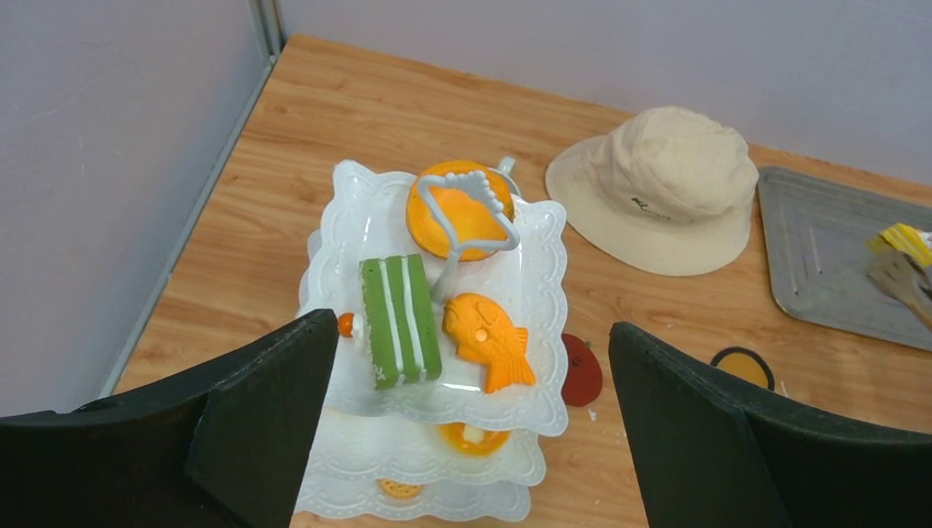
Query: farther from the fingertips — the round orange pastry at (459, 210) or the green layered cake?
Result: round orange pastry
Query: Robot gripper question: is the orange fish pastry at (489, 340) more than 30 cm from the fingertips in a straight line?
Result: No.
